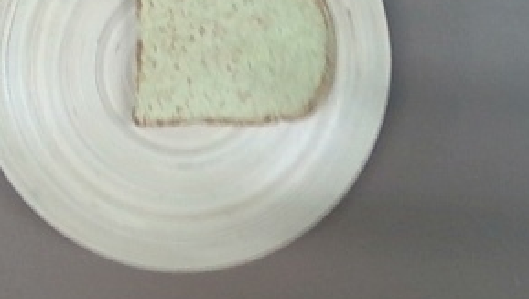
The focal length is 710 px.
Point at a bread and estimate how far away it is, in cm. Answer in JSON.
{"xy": [237, 48], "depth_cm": 51.5}
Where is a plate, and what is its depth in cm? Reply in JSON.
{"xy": [160, 199], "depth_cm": 55.5}
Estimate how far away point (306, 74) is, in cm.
51.2
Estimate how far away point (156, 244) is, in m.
0.56
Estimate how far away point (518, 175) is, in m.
0.56
